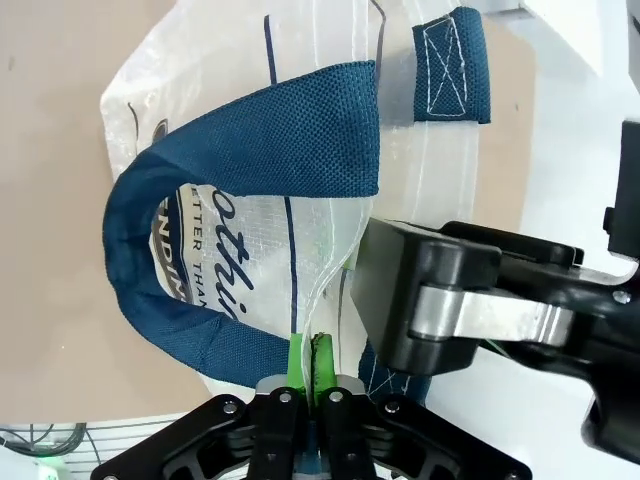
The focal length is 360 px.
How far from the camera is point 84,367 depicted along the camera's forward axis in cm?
32.5

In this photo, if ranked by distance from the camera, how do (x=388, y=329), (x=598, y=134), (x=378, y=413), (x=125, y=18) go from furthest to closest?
(x=598, y=134) > (x=125, y=18) > (x=378, y=413) > (x=388, y=329)

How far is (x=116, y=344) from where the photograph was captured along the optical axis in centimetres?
34.2

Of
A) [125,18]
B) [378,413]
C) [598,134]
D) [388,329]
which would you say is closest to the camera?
[388,329]

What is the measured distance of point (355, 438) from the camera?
0.082 meters

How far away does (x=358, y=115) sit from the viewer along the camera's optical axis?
0.290ft

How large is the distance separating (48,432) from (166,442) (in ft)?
1.993

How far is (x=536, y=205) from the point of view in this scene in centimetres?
68.5

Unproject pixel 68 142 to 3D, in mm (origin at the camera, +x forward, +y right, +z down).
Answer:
(273, -226, -97)

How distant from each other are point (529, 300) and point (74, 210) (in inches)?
14.01

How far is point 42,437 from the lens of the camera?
43.5 cm

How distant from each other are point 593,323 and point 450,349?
3.4 centimetres

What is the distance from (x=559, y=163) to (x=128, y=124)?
77.9 centimetres

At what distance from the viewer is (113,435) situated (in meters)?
0.480

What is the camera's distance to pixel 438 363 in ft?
0.219

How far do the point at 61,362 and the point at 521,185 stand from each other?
77.6 cm

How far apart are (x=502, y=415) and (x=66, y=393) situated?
0.921 metres

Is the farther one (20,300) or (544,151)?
(544,151)

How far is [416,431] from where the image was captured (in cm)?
8.7

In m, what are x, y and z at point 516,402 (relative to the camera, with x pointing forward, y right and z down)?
(0.739, 0.501, 0.380)

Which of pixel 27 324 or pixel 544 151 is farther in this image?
pixel 544 151

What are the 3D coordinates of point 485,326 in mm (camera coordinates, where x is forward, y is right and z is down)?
(66, 35, 16)

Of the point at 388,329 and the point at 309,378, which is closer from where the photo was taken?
the point at 388,329
